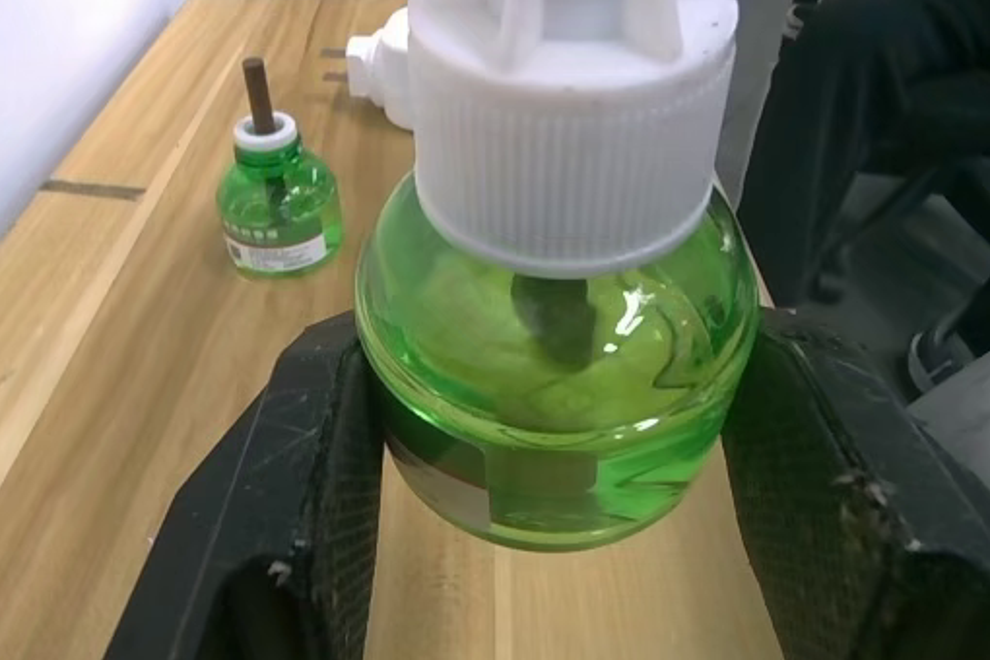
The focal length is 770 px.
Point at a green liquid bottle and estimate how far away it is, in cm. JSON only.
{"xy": [556, 414], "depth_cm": 7.0}
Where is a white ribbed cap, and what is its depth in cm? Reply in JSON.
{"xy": [573, 10], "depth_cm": 5.7}
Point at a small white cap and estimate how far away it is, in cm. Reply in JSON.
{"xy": [249, 142], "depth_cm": 26.2}
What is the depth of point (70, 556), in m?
0.20
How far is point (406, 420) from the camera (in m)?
0.08
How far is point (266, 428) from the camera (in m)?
0.07
